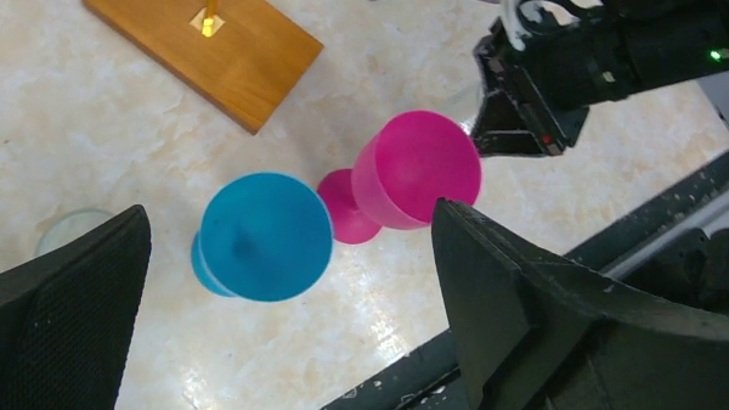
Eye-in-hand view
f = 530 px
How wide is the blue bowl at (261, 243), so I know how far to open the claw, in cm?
8.7cm

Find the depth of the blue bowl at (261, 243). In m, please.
0.339m

